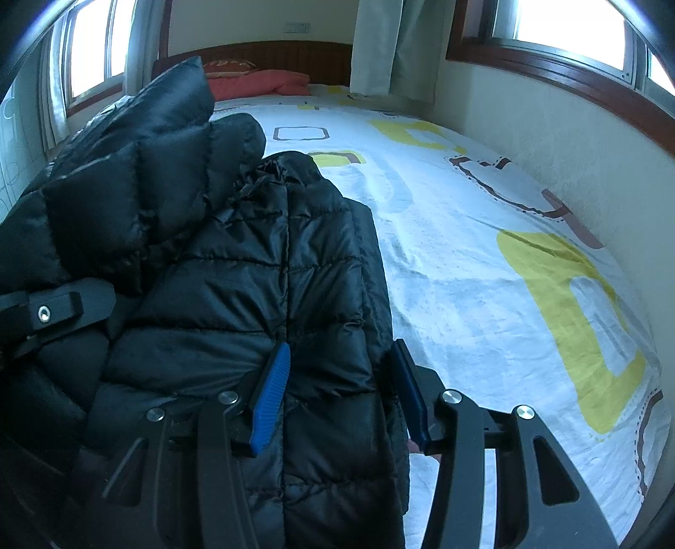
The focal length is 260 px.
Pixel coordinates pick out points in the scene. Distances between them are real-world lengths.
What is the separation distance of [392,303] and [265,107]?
82.4 centimetres

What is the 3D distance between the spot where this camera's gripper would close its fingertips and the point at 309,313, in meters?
0.029

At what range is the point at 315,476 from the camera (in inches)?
3.40

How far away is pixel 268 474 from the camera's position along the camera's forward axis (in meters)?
0.085

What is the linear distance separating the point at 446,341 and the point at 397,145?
38.7 centimetres

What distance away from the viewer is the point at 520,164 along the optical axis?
1.418 feet

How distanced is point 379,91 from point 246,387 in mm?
795

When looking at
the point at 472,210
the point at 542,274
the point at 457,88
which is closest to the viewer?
the point at 542,274

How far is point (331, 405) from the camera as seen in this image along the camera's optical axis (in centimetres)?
10.8

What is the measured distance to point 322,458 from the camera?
9.1cm

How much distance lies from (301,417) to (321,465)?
24 mm

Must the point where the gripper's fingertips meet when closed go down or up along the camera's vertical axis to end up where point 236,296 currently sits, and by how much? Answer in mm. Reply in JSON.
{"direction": "up", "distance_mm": 30}

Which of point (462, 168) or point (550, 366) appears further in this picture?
point (462, 168)

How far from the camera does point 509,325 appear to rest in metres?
0.177

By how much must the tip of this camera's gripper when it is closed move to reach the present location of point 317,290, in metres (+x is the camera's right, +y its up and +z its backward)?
(-0.014, 0.033, -0.017)

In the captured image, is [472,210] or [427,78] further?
[427,78]

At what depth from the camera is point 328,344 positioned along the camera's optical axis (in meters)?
0.125

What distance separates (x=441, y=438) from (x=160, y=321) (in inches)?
6.08

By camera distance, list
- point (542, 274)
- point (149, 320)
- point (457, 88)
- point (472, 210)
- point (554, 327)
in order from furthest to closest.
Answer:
point (457, 88) → point (472, 210) → point (542, 274) → point (554, 327) → point (149, 320)

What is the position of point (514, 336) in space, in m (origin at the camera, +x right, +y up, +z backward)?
(0.140, -0.042, -0.171)

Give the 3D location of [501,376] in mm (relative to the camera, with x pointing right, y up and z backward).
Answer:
(114, -65, -148)

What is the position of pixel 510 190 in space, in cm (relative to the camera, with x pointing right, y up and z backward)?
(28.0, 15.5, -33.7)

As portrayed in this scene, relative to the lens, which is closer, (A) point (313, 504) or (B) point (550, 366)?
(A) point (313, 504)

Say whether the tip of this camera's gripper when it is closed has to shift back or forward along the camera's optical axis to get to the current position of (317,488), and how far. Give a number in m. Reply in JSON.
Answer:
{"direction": "back", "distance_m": 0.046}

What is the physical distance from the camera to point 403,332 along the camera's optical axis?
0.164m

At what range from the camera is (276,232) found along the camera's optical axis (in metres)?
0.167

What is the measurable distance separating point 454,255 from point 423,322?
0.087 m
